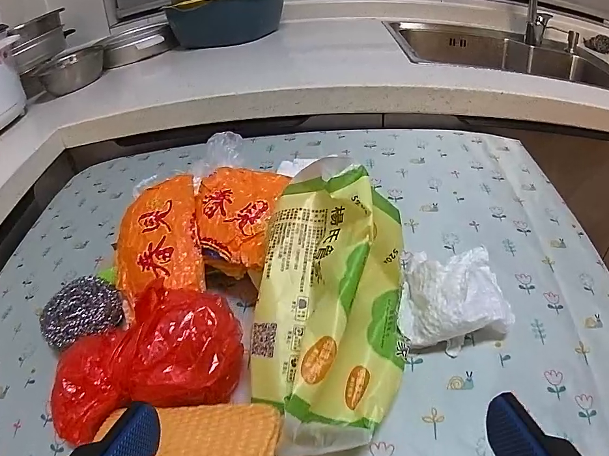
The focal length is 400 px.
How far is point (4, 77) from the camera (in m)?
0.51
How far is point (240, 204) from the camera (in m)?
0.31
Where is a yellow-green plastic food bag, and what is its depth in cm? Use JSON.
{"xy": [327, 348], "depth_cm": 18.6}
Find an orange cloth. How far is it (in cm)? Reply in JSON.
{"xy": [215, 454], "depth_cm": 18.6}
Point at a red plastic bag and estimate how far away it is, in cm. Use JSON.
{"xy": [179, 354], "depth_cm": 22.0}
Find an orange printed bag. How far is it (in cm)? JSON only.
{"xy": [157, 245], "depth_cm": 30.2}
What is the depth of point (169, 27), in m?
0.72
